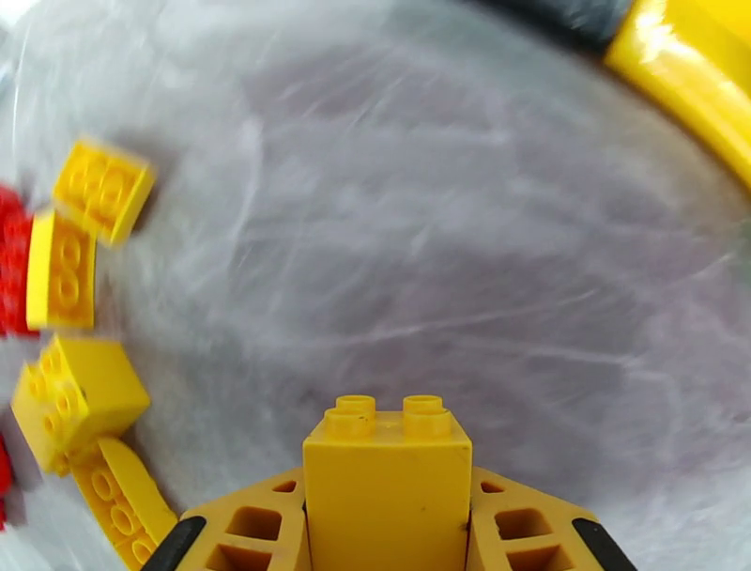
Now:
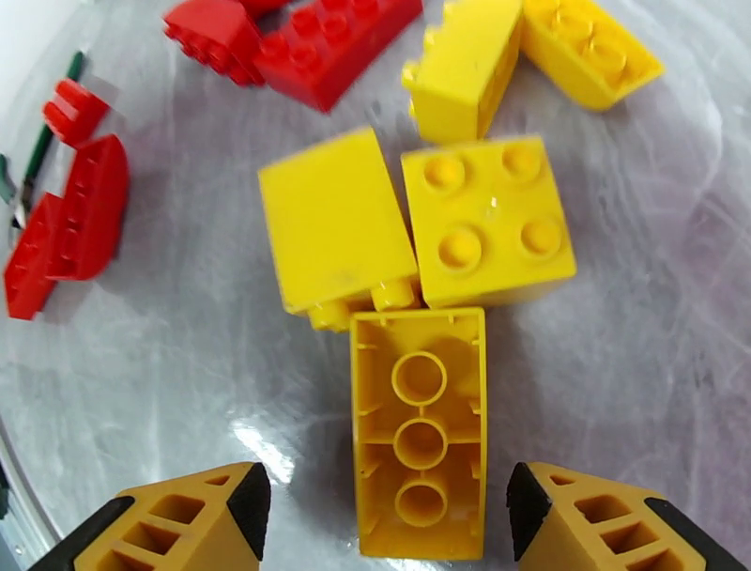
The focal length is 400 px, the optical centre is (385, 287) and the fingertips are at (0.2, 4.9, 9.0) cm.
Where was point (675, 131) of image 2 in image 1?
[207, 188]
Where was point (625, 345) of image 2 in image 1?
[216, 405]
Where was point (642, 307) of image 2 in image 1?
[215, 369]
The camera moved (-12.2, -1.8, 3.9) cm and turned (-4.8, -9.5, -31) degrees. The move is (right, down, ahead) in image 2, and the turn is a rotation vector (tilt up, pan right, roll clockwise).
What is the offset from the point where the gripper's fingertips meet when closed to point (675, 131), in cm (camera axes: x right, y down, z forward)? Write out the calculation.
Match in image 1: (207, 188)
Lens distortion: too large to triangulate
Depth ≈ 10.6 cm
Right of the camera ≈ 10.7 cm
Down from the camera ≈ -5.8 cm
From the fingertips = (right, down, depth) - fingertips = (10.7, -5.8, 10.6) - (0.2, 4.9, 9.0) = (10.5, -10.7, 1.6) cm
If I closed now, would that point be between the fingertips? no
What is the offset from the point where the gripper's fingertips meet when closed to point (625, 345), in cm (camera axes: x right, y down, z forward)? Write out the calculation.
Match in image 1: (216, 405)
Lens distortion: too large to triangulate
Depth ≈ 10.2 cm
Right of the camera ≈ 7.2 cm
Down from the camera ≈ 1.7 cm
From the fingertips = (right, down, depth) - fingertips = (7.2, 1.7, 10.2) - (0.2, 4.9, 9.0) = (7.0, -3.2, 1.2) cm
If I closed now, would that point be between the fingertips? no
